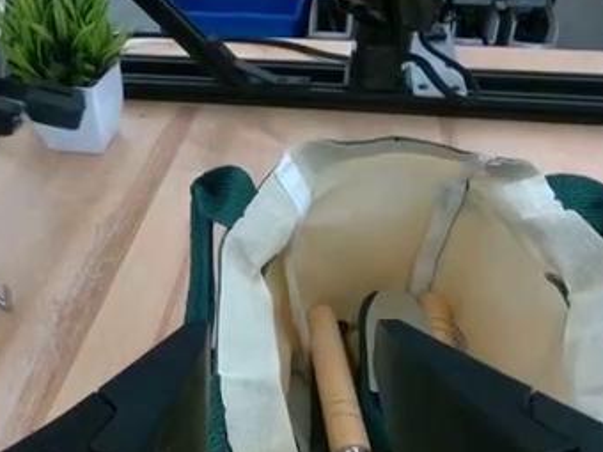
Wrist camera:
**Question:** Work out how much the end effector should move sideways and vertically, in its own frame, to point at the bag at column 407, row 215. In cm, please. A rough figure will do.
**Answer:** The sideways and vertical offset from the gripper's axis to the bag at column 407, row 215 is 7 centimetres to the right and 3 centimetres down.

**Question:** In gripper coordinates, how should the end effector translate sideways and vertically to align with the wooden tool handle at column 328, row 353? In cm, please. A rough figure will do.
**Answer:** Shift 4 centimetres to the right and 10 centimetres down.

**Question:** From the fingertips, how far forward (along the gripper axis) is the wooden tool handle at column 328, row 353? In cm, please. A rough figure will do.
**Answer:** I'd say 16 centimetres.

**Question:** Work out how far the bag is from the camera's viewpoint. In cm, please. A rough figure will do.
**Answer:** Depth: 27 centimetres.

